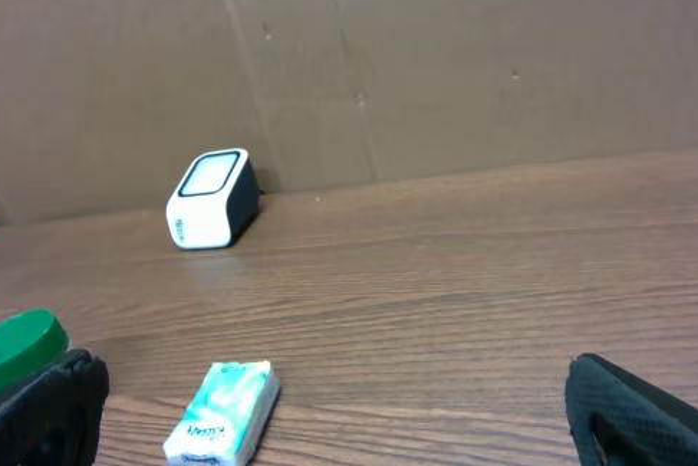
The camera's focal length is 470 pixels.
Relative to where the gripper currently aims, the teal wipes pack lies 3.2 inches to the left and 7.1 inches down.
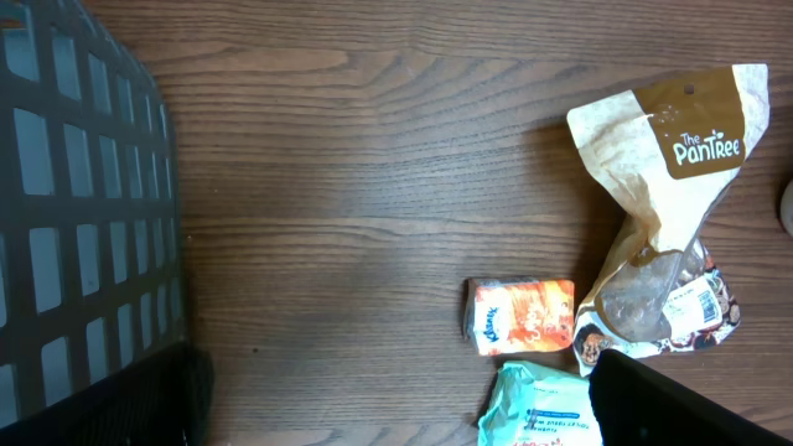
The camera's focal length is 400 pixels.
Relative to where the gripper currently aims, the teal wipes pack lies 4.1 inches to the right and 7.2 inches down.
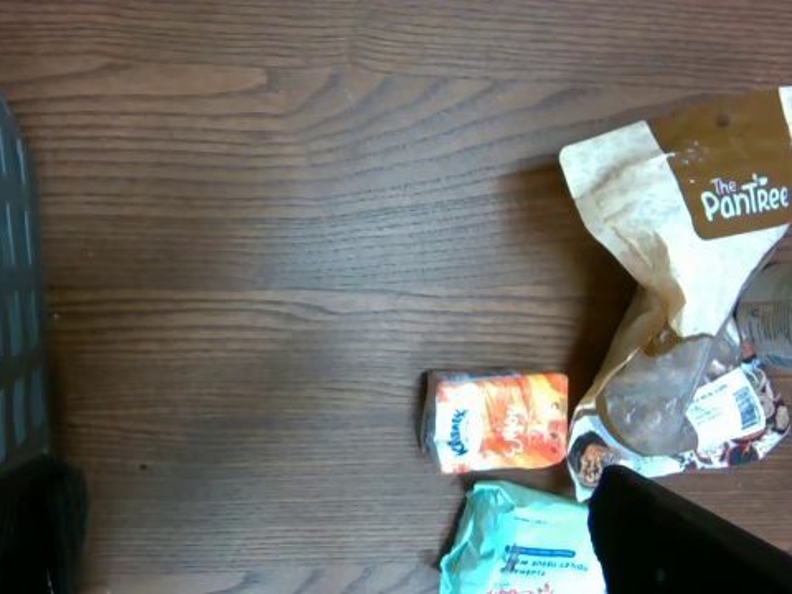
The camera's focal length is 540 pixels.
Relative to where the gripper currently aims, the teal wipes pack lies 4.1 inches to the right and 7.2 inches down.
